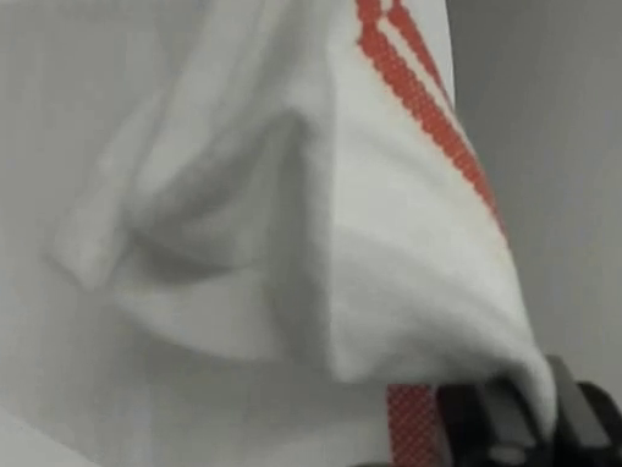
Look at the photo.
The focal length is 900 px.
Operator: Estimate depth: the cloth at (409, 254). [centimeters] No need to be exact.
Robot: 15 cm.
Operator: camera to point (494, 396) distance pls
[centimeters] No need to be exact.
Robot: The depth is 15 cm.
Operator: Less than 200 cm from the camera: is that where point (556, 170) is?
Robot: yep
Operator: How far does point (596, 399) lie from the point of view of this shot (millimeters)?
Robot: Approximately 149 mm.
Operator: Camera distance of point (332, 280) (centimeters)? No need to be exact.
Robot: It's about 14 cm away.
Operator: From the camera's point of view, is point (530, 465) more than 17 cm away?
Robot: nope
